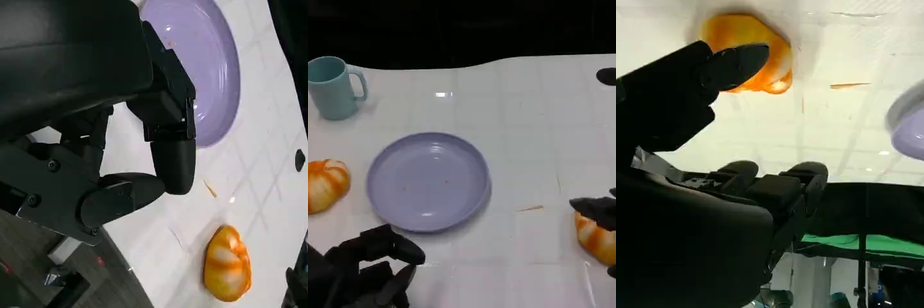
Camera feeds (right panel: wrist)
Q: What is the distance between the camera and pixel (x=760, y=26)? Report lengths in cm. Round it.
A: It's 21 cm away.
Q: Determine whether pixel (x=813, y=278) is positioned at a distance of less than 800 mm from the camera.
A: No.
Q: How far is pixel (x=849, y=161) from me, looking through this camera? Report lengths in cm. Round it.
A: Depth: 48 cm.
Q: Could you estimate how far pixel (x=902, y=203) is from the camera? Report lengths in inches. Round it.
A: The depth is 35 in.
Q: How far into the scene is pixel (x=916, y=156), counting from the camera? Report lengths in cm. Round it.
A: 37 cm from the camera.
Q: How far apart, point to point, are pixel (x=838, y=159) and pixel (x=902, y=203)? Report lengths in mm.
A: Approximately 551 mm.
